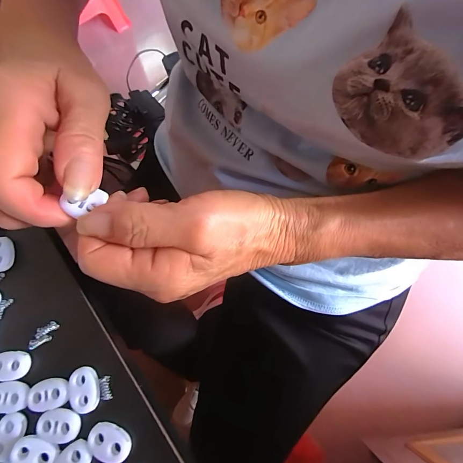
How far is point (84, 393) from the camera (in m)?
0.162
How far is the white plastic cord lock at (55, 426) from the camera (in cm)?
15.9
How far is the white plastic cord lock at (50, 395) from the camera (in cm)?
16.4
